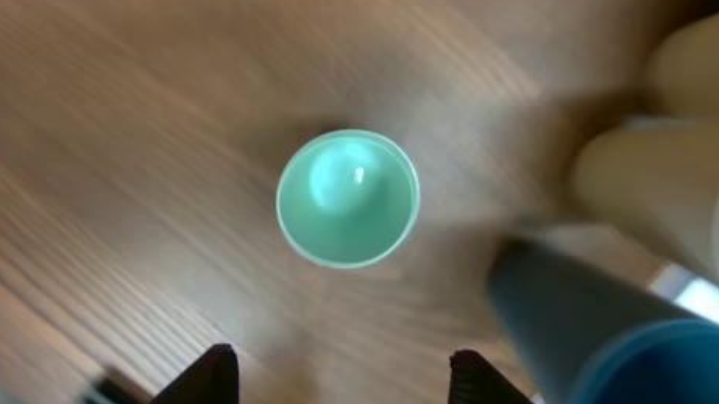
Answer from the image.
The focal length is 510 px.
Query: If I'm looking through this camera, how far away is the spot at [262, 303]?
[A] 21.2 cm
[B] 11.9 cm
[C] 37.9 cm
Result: C
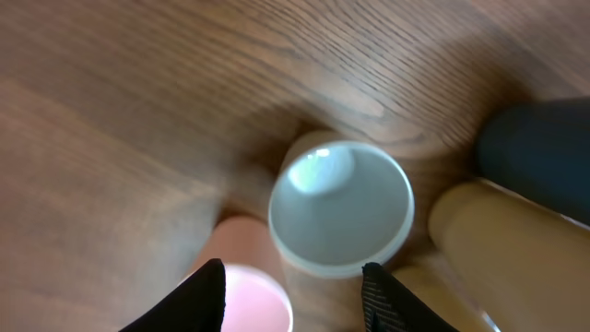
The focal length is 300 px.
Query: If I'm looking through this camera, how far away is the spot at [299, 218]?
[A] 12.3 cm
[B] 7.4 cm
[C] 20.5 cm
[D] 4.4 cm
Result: C
